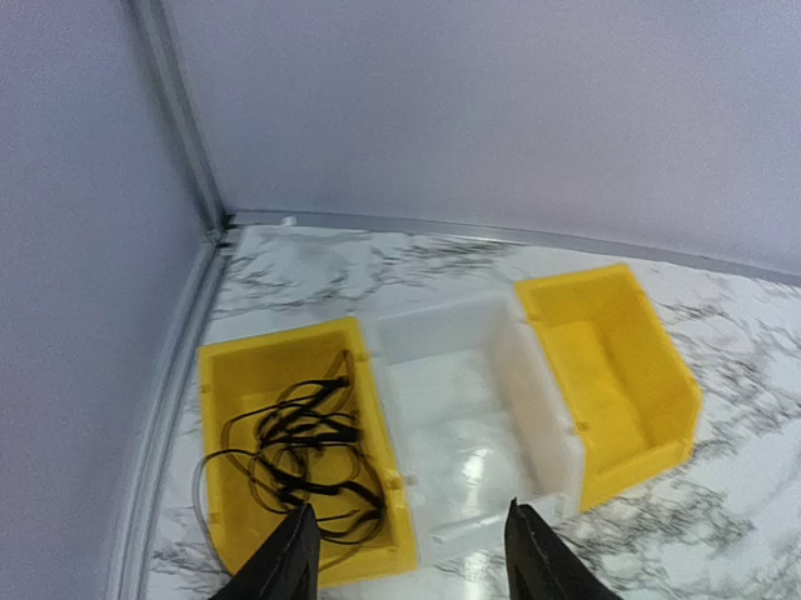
Input: Find the left/right offset of the yellow bin located at (x=630, y=390) relative to the tips of the gripper. Use a full sentence.
Output: I need to move sideways to line up with the yellow bin located at (x=630, y=390), and the move is 20.4 cm right.
Input: How far into the scene is the yellow bin located at (x=630, y=390), counting from the camera? Use a full sentence.
Output: Judging by eye, the yellow bin located at (x=630, y=390) is 35.1 cm from the camera.
